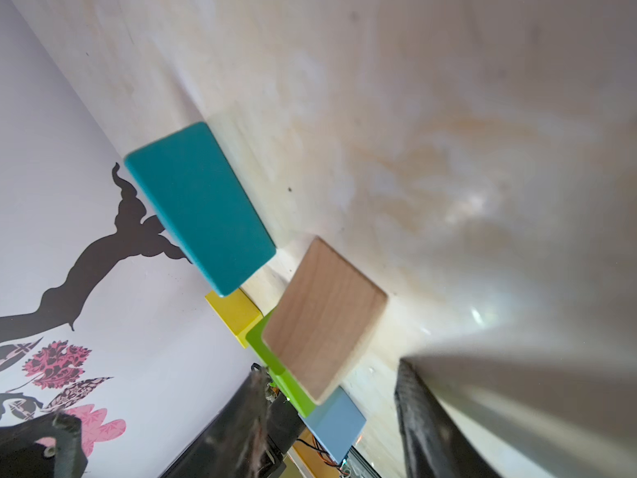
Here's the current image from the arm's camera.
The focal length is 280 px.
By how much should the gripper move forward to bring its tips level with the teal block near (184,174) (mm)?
32 mm
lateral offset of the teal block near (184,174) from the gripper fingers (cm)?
5.3 cm to the left
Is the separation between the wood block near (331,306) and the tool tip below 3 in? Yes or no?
yes
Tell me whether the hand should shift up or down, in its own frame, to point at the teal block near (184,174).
up
